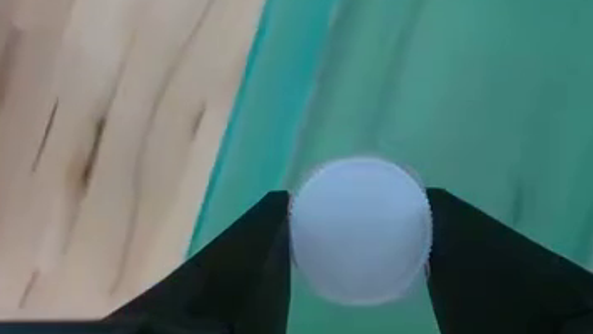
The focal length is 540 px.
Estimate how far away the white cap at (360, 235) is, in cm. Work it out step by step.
Real size ≈ 2.6 cm
Edge pixels: (360, 157), (360, 304)
Apparent size = 304 − 157 = 147 px
Depth = focal length × real size ÷ apparent size = 540 × 2.6 ÷ 147 = 9.6 cm
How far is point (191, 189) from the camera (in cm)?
20.3
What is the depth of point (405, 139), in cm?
19.2
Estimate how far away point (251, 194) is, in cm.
19.8
